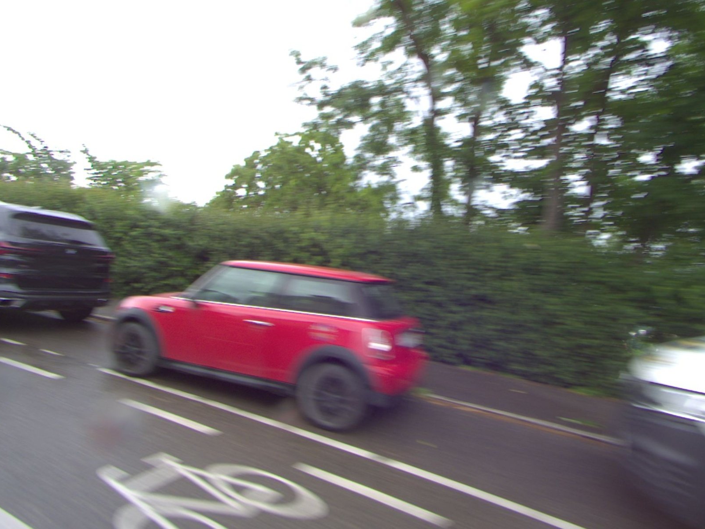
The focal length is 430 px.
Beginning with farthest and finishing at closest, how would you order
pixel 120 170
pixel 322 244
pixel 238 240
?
pixel 120 170, pixel 238 240, pixel 322 244

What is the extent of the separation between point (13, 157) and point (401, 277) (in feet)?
54.6

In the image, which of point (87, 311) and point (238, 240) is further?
point (238, 240)

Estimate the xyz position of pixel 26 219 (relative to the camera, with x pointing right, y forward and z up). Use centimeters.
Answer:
(-455, 635, 60)

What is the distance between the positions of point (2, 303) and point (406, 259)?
19.3 ft

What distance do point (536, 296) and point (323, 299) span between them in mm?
3772

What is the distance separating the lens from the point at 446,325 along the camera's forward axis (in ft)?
24.0

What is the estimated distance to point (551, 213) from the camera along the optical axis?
757 centimetres

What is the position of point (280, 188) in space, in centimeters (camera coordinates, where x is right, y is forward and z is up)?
(-381, 2351, 389)

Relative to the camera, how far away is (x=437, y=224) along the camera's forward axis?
7.92 meters

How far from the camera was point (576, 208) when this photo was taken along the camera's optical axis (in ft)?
31.6

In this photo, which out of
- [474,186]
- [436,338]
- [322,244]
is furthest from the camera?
[474,186]

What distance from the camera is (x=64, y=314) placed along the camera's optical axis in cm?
768

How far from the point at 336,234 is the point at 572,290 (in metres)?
4.13

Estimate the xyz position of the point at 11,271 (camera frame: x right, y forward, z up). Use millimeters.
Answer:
(-4533, 6035, -98)

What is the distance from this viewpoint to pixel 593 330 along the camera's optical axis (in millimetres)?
6236

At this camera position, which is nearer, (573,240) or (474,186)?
(573,240)

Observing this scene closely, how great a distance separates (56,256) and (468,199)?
28.4 feet

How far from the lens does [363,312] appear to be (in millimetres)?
3979

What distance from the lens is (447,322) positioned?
726 cm

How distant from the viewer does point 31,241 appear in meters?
6.20

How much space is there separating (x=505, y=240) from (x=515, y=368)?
203cm

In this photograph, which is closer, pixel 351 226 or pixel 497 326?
pixel 497 326
